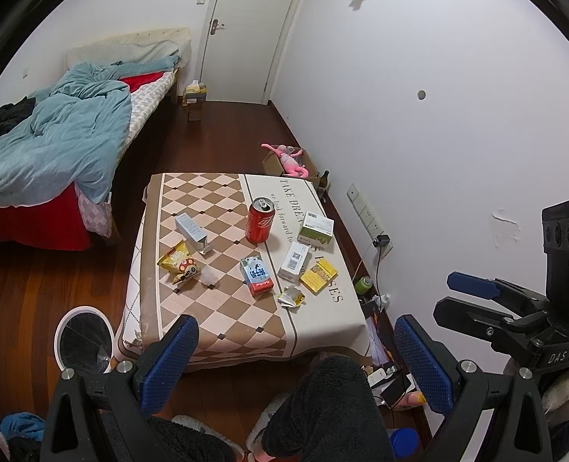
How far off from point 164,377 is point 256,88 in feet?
9.750

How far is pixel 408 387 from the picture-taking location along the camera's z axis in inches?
28.63

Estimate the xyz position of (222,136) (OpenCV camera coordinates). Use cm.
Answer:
(-52.8, -81.2, 187.0)

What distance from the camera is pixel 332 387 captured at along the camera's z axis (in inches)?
15.95

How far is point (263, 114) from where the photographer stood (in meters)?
2.389

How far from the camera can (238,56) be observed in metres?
2.081

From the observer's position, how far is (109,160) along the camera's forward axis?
2.125ft

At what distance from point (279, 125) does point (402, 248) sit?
1835mm

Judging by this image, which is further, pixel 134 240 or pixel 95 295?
pixel 134 240

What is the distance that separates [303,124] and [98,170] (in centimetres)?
158.1

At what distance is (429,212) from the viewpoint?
80.0 cm

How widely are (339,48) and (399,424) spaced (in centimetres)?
219.3

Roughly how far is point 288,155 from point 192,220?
1025 mm

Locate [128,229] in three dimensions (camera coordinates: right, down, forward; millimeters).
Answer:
(-809, -23, 1044)

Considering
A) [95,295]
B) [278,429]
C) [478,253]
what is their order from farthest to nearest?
[95,295]
[478,253]
[278,429]

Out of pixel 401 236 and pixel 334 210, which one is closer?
pixel 401 236

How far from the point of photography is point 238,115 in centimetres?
223.8

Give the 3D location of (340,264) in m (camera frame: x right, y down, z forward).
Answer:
(0.158, 0.095, 0.655)

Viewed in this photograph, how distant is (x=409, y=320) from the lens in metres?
0.096

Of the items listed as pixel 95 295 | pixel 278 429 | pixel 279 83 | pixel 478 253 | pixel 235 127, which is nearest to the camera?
pixel 278 429

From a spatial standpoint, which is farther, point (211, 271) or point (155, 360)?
point (211, 271)

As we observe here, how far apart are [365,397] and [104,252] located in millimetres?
1201

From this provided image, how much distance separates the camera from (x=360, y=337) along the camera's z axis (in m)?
0.557
